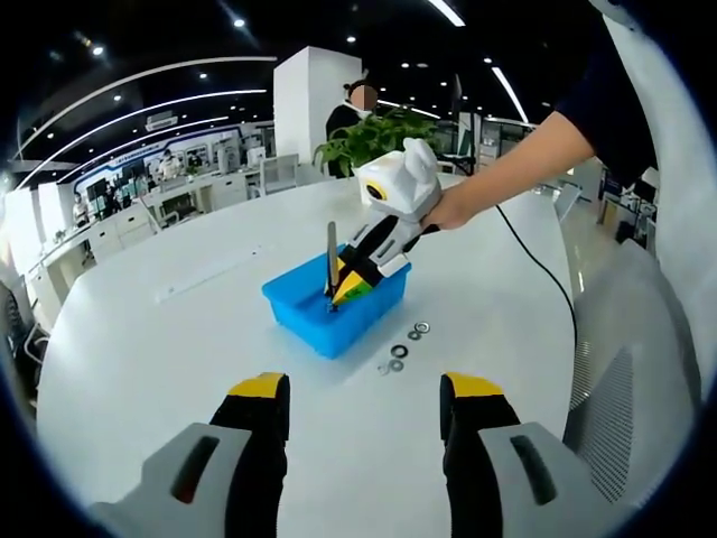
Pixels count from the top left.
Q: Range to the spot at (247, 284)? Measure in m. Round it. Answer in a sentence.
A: The range from the camera to the spot at (247, 284) is 0.37 m.
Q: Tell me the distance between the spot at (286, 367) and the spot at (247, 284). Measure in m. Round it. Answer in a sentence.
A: Measured in 3D, the distance from the spot at (286, 367) to the spot at (247, 284) is 0.20 m.
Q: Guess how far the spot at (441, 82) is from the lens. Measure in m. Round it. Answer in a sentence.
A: Measured from the camera, the spot at (441, 82) is 3.58 m away.
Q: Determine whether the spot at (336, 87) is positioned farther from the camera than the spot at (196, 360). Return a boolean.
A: True
